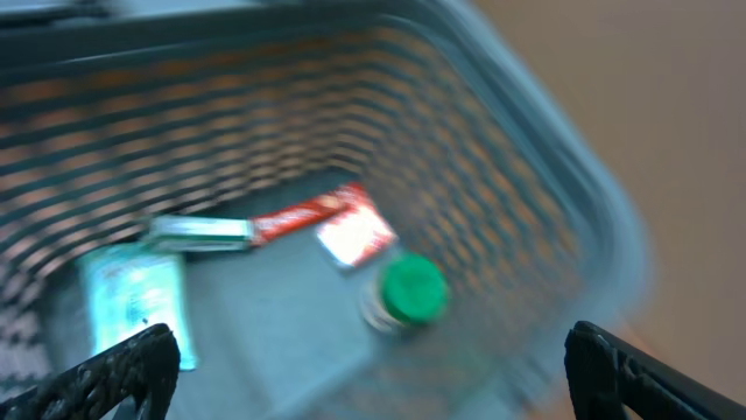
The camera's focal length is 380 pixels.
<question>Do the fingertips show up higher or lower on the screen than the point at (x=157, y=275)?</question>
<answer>lower</answer>
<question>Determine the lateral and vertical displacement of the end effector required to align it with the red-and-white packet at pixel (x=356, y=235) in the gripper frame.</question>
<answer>left 0.023 m, down 0.158 m</answer>
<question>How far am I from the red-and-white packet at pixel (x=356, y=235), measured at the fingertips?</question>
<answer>0.367 m</answer>
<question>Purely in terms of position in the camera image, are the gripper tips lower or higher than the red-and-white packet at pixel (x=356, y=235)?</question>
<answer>lower</answer>
